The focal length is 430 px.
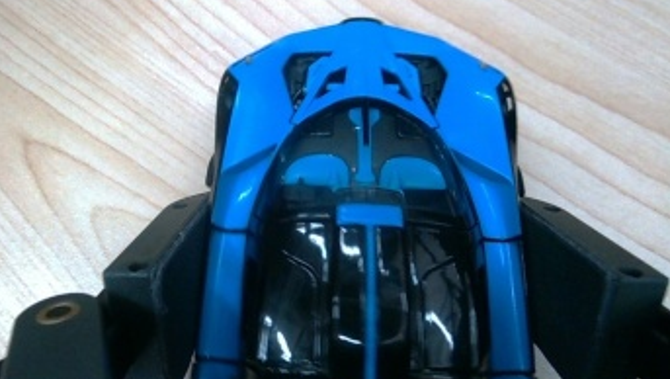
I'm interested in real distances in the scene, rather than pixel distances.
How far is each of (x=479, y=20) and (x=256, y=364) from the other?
0.120 meters

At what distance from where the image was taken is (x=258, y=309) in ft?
0.244

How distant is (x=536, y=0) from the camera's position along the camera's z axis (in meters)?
0.140

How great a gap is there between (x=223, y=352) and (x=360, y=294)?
0.025 m

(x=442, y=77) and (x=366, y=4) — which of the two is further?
(x=366, y=4)

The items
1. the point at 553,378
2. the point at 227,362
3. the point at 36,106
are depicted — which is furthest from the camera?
the point at 36,106

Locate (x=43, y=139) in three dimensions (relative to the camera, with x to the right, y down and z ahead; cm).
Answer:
(-8.2, -1.4, 11.6)

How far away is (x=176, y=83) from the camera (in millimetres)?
124

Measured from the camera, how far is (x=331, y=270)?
7.4 centimetres

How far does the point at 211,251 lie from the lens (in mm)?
75

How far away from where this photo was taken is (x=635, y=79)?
13.0cm

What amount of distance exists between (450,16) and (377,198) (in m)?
0.086

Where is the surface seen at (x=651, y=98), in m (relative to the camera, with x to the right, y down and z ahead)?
(0.091, -0.026, 0.127)

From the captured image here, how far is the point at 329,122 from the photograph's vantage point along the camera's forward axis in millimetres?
84

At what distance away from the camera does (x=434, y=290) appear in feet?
0.246

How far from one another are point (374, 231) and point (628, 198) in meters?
0.082

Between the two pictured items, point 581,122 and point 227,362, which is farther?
point 581,122

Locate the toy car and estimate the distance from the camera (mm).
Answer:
(368, 254), 74 mm
